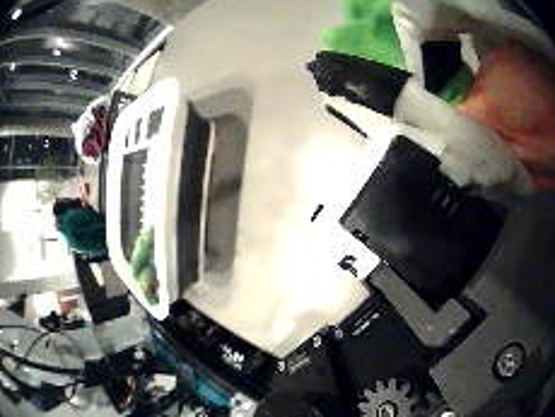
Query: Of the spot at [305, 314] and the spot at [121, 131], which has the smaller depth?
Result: The spot at [305, 314]
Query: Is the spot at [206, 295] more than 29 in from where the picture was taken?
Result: No
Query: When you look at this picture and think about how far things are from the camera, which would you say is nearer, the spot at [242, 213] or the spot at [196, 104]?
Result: The spot at [242, 213]
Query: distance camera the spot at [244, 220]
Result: 11.4 in
